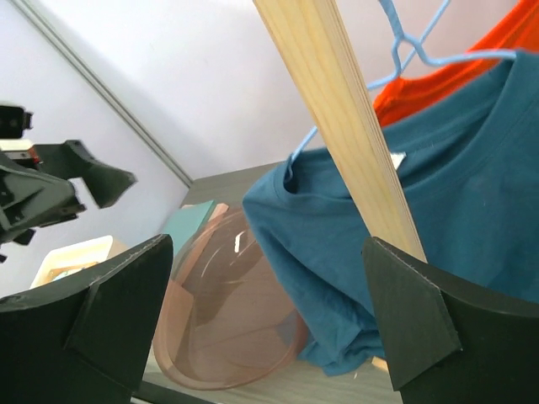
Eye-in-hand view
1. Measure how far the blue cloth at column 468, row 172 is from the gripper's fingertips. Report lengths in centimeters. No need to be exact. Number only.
20
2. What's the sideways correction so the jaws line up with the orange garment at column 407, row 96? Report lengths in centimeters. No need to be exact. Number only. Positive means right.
14
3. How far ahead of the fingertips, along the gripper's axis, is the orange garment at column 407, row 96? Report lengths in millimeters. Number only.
208
